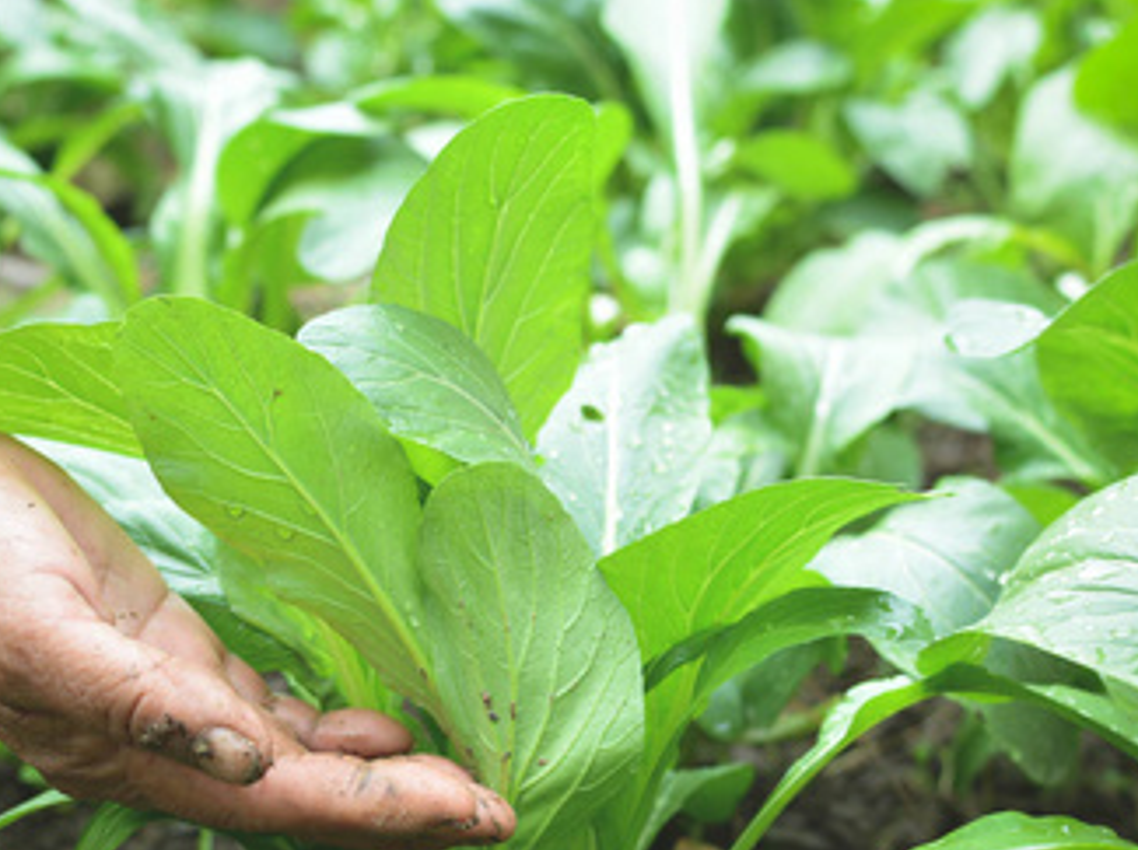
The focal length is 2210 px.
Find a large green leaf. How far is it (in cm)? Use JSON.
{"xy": [530, 655], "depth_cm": 52.1}
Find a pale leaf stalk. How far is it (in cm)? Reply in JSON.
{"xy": [684, 173], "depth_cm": 90.0}
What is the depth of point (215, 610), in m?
0.565
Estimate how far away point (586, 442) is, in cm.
60.4
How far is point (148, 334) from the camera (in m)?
0.499
